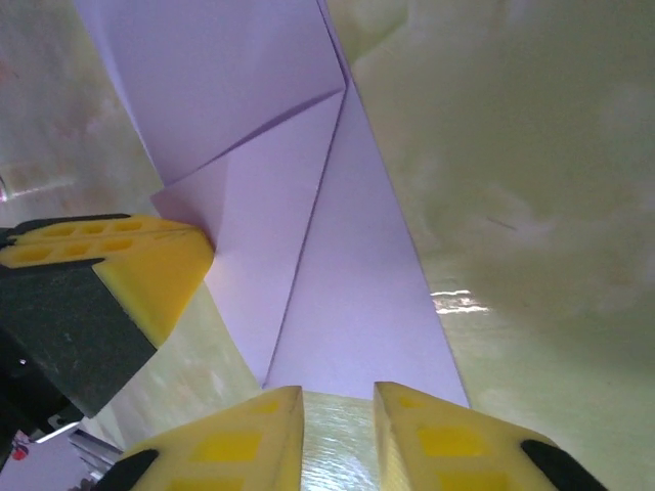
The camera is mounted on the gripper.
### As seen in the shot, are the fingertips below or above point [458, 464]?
above

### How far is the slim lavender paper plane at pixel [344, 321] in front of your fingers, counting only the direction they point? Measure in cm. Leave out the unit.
4.3

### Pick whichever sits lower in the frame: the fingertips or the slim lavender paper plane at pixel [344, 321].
the fingertips

